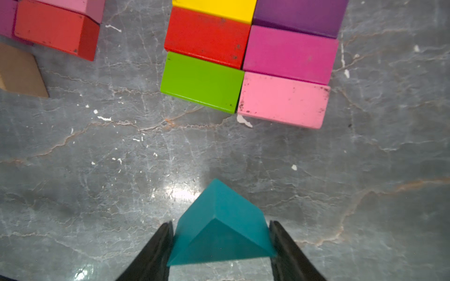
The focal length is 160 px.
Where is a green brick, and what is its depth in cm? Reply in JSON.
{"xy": [204, 82], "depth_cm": 11.8}
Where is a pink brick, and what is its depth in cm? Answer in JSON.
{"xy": [275, 98], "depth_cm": 11.3}
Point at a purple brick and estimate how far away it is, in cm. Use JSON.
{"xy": [313, 16], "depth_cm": 10.8}
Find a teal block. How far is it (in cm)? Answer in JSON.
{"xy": [222, 230], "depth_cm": 7.3}
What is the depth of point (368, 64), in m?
0.119
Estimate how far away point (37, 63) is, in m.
0.146
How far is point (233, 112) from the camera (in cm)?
11.8
